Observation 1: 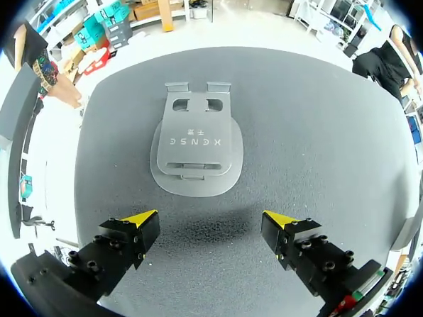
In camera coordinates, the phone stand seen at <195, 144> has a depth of 116 millimeters.
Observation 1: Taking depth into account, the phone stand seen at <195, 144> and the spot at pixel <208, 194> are 42 millimeters apart.
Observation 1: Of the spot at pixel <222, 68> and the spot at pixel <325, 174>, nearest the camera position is the spot at pixel <325, 174>.
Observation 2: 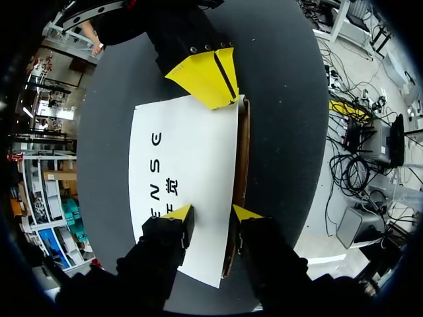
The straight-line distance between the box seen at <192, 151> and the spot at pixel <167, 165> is 28 millimeters.
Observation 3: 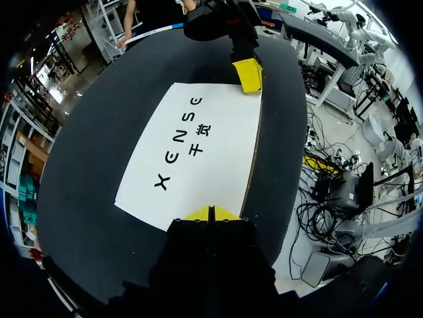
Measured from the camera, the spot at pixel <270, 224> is 151 millimeters away.
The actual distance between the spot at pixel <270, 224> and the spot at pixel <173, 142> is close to 154 millimeters.
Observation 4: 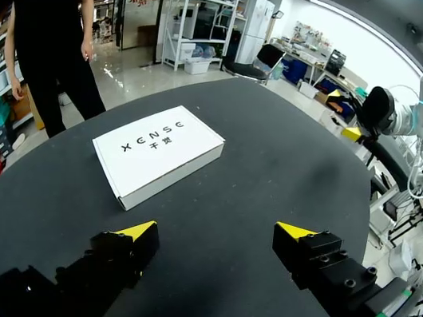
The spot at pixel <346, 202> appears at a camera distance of 296 millimeters.
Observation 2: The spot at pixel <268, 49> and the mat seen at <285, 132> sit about 117 millimeters from each other.
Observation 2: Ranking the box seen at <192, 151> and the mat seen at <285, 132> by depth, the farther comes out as the mat.
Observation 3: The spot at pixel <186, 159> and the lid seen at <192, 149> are 12 millimeters apart.
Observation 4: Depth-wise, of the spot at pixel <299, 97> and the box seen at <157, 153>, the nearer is the box seen at <157, 153>.
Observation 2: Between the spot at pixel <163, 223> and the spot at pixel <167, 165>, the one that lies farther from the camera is the spot at pixel <167, 165>.
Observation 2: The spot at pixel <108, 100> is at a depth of 245 millimeters.
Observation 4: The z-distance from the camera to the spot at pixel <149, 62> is 2838 millimeters.
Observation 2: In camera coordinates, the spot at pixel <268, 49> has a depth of 135 millimeters.
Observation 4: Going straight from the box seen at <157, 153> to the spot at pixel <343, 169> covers 483 millimeters.
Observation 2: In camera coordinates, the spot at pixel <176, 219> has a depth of 79 millimeters.
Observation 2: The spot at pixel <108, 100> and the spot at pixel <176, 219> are 327 millimeters apart.
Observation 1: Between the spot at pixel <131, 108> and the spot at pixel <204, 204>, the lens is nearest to the spot at pixel <204, 204>.
